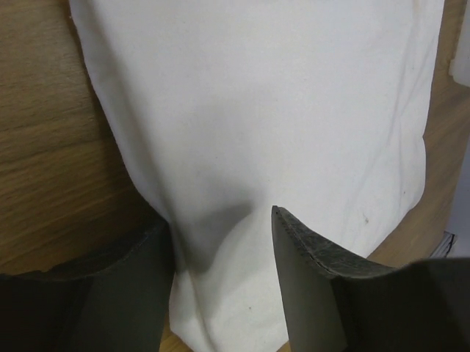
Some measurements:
Query: Is the cloth located at x=245, y=106 on the gripper's line, within 2cm? Answer yes or no.
Result: No
Query: Tell me whether the jaws would still fall short of the cloth located at x=245, y=106 once pushed 7.3cm along their axis. Answer yes or no.
Result: No
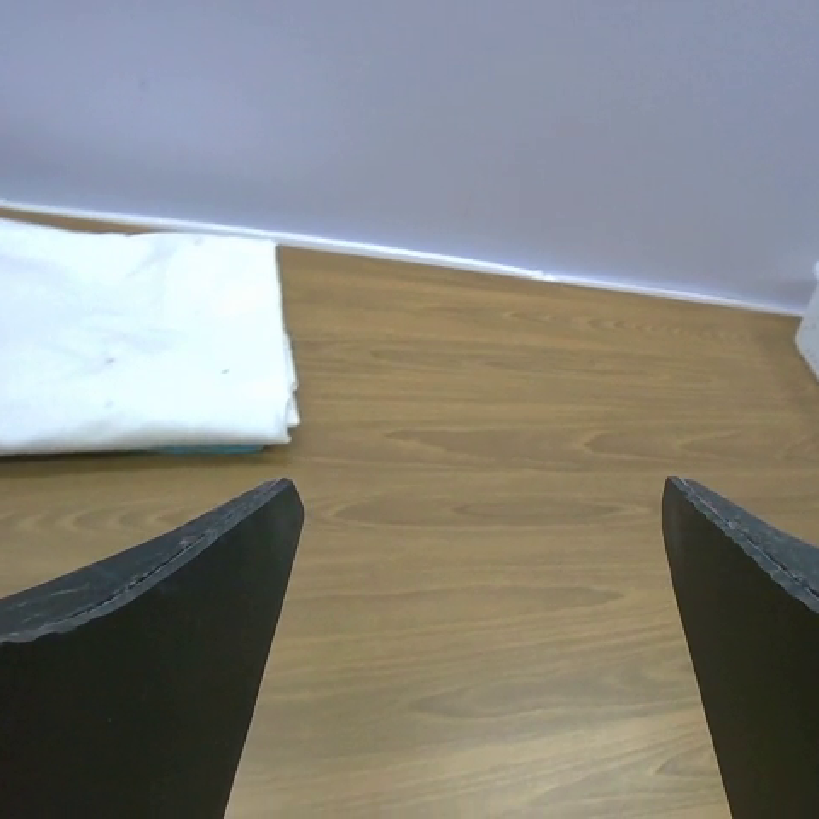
Query: Tell me whether the jaws would still fall short of the cloth located at x=113, y=342 once pushed 20cm along their axis. Answer yes or no.
Result: Yes
